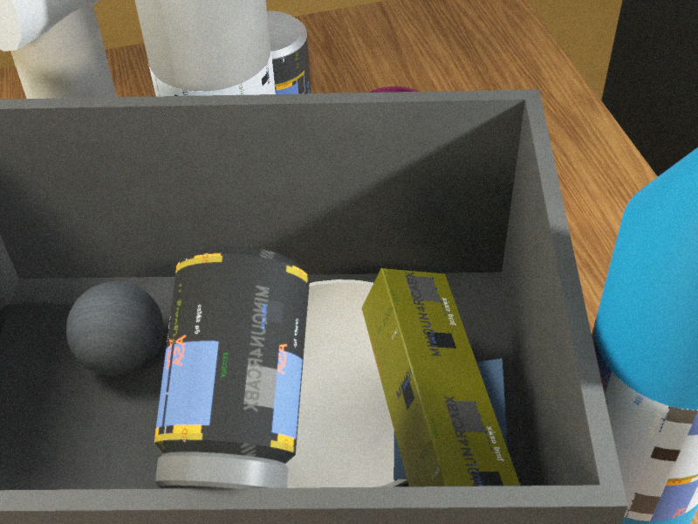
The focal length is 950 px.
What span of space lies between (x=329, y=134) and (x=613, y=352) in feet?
0.831

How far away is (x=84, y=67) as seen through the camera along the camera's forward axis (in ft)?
2.388

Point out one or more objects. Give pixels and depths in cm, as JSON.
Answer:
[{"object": "jar", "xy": [232, 370], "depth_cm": 43.7}, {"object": "box", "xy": [434, 384], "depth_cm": 55.4}, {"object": "ball", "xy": [114, 328], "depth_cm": 63.3}]

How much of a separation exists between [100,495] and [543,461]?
0.879 ft

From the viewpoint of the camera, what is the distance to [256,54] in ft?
2.149

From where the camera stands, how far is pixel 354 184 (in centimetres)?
66.9

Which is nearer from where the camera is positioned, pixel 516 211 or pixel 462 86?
pixel 516 211

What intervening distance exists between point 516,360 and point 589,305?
0.087 meters

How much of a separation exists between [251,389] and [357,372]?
23.9 cm

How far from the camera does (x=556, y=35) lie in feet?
7.143

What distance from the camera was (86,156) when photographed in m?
0.652

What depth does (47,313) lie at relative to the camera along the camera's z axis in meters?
0.720

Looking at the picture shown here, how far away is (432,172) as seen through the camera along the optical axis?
660mm

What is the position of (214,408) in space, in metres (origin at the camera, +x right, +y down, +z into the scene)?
(-0.062, 0.067, 0.432)

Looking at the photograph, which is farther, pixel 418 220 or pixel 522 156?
pixel 418 220

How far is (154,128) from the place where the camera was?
63.3 centimetres

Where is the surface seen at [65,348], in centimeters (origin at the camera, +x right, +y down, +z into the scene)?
(-20.9, 6.4, 69.7)

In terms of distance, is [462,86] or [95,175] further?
[462,86]
